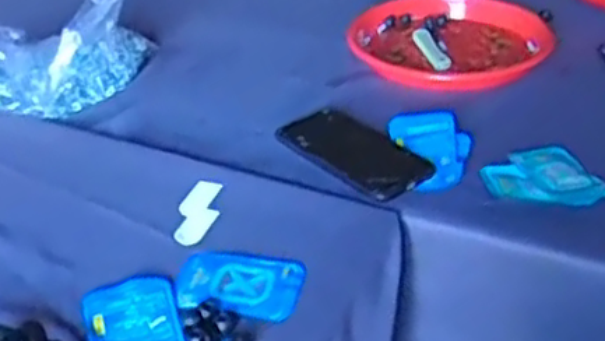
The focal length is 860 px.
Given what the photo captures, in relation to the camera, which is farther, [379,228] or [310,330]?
[379,228]

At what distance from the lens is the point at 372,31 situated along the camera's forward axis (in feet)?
3.509

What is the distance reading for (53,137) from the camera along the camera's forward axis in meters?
0.882

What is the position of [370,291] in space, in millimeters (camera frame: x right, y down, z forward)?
(57, 99, 706)

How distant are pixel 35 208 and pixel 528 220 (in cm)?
43.6

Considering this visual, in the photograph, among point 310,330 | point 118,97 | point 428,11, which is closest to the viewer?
point 310,330

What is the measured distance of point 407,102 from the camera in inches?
36.19

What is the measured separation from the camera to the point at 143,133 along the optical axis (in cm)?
88.4

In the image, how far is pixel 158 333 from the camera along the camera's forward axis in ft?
2.095

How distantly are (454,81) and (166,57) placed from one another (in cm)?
36.0

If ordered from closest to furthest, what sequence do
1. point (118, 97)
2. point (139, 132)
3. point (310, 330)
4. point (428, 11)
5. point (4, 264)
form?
point (310, 330)
point (4, 264)
point (139, 132)
point (118, 97)
point (428, 11)

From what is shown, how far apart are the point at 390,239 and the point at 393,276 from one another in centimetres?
3.1

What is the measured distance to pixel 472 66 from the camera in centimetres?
100.7

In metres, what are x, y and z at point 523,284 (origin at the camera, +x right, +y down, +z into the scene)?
(0.190, 0.098, 0.735)

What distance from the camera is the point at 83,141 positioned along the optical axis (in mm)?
873

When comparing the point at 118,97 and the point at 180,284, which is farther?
the point at 118,97

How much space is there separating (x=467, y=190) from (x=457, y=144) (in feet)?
0.226

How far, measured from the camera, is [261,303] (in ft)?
2.182

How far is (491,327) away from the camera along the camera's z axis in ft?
2.555

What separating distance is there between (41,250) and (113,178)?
0.109m

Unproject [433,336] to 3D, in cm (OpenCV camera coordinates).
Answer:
(12.4, 15.6, 81.1)

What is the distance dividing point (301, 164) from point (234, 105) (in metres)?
0.143

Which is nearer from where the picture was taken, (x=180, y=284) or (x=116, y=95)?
(x=180, y=284)
